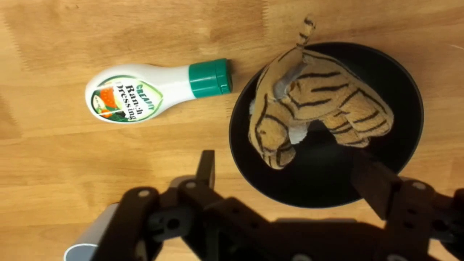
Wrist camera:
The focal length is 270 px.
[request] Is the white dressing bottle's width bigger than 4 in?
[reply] nope
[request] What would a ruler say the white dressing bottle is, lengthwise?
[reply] 5.8 in
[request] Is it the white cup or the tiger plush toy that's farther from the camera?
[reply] the white cup
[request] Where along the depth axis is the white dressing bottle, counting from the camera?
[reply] 10.3 in
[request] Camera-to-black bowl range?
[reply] 11.2 in
